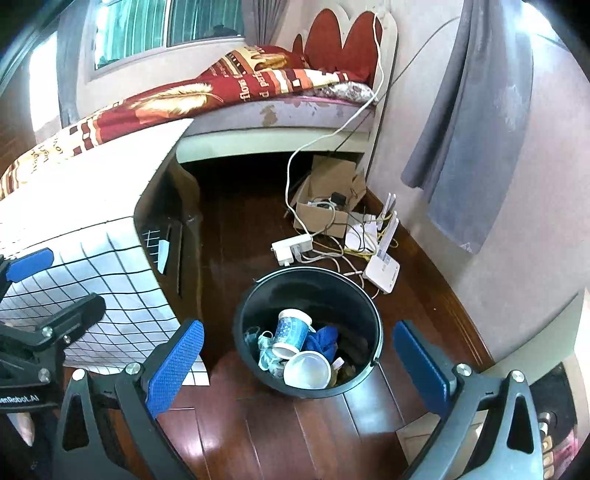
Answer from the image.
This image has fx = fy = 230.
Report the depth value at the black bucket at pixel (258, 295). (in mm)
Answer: 396 millimeters
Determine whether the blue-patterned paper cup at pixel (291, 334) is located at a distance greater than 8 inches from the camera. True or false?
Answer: True
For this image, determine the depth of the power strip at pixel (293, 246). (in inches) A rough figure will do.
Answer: 29 inches
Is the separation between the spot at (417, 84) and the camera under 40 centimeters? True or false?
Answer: False
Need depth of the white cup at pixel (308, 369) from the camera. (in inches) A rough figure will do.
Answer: 16 inches
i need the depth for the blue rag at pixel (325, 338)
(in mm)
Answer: 421 millimeters
